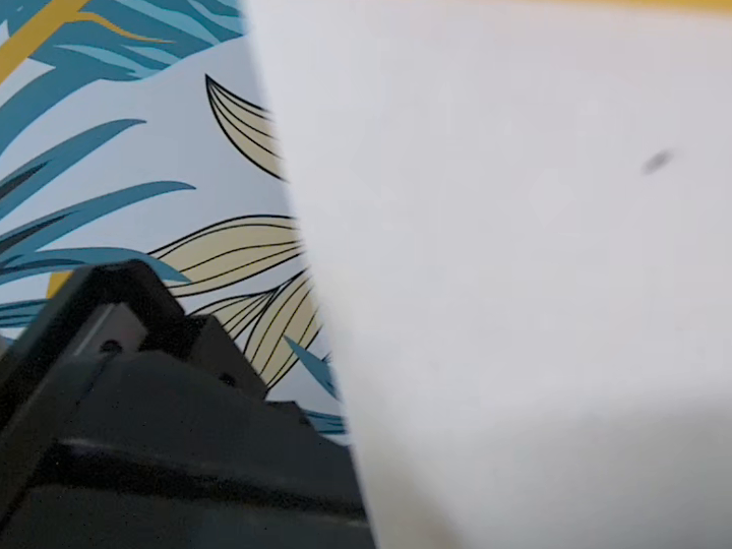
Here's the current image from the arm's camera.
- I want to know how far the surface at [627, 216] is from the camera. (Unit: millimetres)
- 46 mm
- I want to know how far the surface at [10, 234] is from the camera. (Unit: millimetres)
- 593 mm
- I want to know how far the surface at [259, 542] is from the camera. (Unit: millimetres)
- 115 mm
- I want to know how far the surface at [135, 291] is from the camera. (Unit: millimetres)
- 170 mm
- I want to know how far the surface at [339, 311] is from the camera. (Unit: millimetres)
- 59 mm
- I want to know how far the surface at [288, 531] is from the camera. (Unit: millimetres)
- 115 mm
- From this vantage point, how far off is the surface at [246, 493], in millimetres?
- 124 mm
